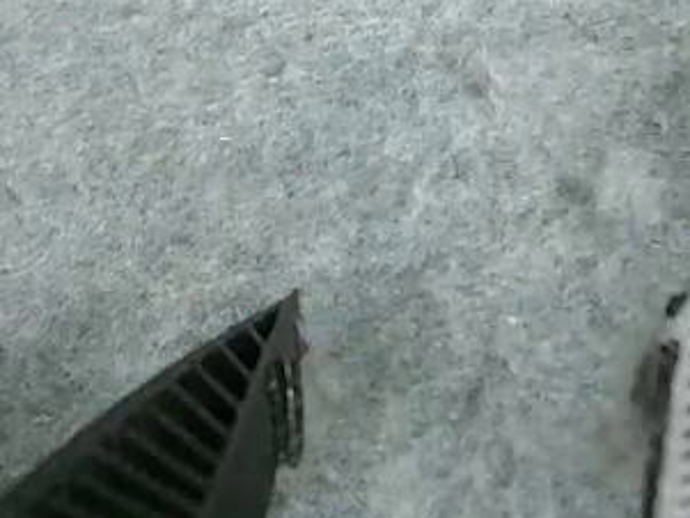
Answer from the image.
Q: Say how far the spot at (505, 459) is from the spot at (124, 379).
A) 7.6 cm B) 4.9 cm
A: A
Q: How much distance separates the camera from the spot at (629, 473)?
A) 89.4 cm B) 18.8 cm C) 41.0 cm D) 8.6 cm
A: B
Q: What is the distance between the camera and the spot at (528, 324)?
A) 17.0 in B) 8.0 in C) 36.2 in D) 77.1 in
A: B
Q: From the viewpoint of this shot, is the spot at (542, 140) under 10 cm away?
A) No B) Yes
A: A
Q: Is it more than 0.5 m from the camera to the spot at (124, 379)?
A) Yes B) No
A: B
